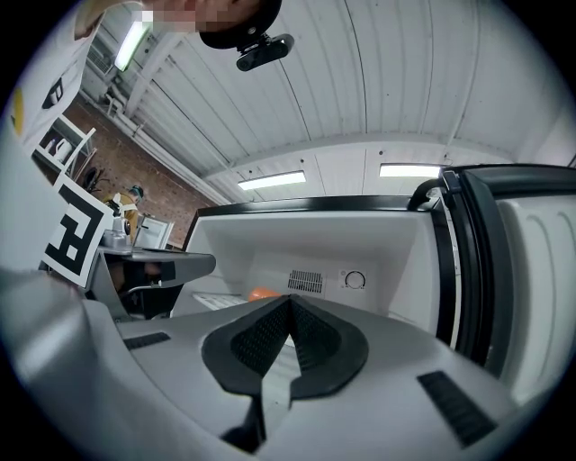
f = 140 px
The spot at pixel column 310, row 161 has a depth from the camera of 1.99 m.
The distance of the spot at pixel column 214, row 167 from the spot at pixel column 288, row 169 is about 1.50 m.
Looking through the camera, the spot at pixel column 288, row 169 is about 2.23 m away.
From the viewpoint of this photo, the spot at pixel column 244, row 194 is 3.11 m away.
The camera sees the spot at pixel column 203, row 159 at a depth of 2.21 m.
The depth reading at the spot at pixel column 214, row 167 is 2.39 m.
